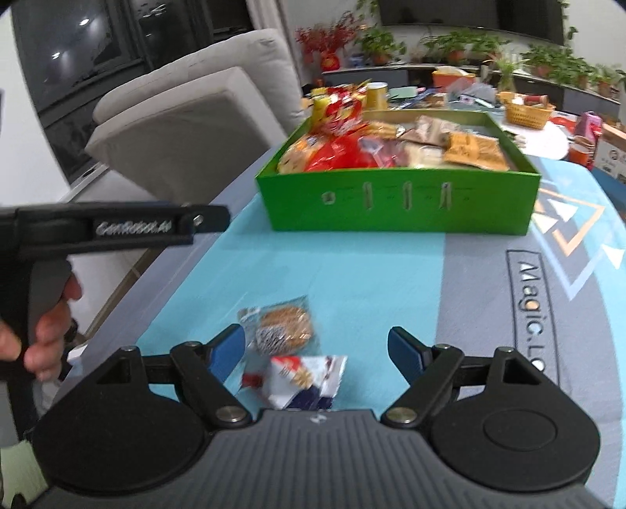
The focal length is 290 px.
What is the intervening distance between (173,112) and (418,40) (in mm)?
2204

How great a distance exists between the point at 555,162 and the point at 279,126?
549 mm

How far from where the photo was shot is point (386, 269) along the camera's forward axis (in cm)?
24.5

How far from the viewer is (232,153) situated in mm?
584

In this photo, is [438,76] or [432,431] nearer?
[432,431]

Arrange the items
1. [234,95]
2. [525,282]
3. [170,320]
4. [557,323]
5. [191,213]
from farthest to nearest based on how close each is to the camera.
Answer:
[234,95]
[170,320]
[525,282]
[557,323]
[191,213]

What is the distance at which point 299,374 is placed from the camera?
157 mm

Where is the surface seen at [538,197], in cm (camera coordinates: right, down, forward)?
(27.0, -7.6, 27.2)

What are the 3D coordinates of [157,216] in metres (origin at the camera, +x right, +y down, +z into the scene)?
(-0.068, -0.019, 0.111)

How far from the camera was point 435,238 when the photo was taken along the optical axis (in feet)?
0.851

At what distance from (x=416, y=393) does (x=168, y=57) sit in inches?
72.79

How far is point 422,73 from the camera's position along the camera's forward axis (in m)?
1.776

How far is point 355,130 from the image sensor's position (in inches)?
12.56

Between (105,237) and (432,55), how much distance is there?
247.7 cm

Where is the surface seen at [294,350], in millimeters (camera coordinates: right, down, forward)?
(-15, 62, 194)

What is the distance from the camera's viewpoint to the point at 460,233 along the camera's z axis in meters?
0.257

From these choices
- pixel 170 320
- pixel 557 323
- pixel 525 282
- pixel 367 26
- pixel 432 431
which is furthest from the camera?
pixel 367 26

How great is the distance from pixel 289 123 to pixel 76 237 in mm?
613

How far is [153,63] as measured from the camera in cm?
110.1

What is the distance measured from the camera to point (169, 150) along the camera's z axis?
585 mm

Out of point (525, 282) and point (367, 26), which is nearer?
point (525, 282)

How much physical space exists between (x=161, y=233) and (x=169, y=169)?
677mm

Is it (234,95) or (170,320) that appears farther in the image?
(234,95)
